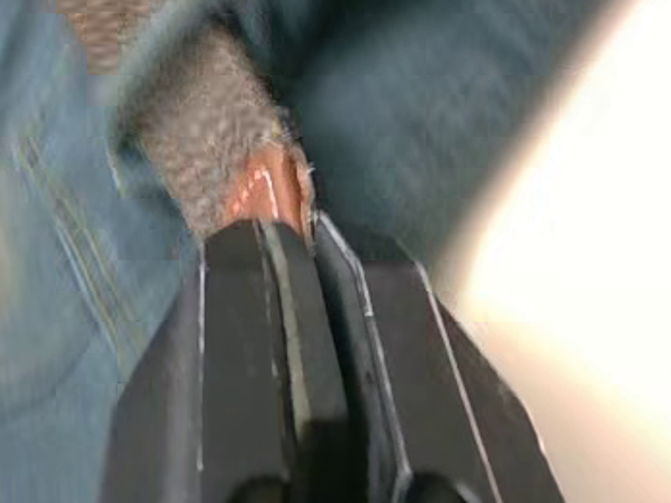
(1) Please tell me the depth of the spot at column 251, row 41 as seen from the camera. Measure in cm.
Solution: 11.8 cm
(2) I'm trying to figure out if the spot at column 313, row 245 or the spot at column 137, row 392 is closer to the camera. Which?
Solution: the spot at column 137, row 392
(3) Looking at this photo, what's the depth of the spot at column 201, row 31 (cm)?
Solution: 12.1 cm
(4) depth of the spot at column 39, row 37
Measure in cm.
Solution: 24.3 cm
